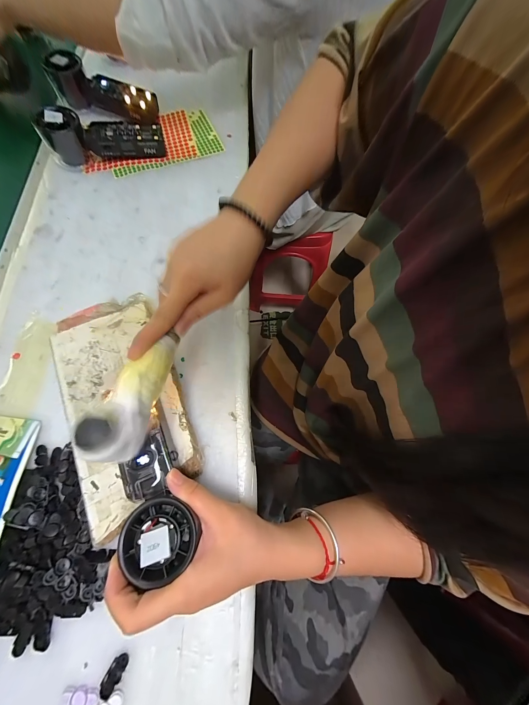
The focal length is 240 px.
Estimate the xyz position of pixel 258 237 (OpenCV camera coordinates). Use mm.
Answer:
(-5, -99, 206)

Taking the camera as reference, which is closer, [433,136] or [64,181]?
[433,136]

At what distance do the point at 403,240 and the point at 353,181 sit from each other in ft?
0.341

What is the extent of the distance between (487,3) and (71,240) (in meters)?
0.442

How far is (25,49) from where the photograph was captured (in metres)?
0.355

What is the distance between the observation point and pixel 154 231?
0.348 metres

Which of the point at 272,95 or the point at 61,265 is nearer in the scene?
the point at 61,265

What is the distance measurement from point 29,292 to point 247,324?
28.4 cm

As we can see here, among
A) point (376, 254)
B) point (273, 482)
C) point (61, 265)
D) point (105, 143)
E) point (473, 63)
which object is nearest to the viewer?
point (473, 63)

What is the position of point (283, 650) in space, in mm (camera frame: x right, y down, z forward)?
(24, 369, 296)

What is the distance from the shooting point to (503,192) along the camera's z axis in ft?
0.414

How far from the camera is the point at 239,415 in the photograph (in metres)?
0.274

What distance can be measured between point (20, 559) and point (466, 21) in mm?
503

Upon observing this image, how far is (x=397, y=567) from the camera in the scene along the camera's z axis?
250 mm

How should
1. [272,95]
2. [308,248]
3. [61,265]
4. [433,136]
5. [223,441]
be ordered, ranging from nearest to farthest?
[433,136] < [223,441] < [61,265] < [272,95] < [308,248]

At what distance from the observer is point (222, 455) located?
10.27 inches

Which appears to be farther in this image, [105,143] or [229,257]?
[105,143]

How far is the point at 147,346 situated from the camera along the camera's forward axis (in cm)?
19.5

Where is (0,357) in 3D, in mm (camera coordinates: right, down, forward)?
(-313, 6, 283)

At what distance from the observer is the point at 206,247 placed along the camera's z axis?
203 mm

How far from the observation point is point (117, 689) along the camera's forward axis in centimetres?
20.1

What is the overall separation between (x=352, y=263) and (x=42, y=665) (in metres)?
0.451
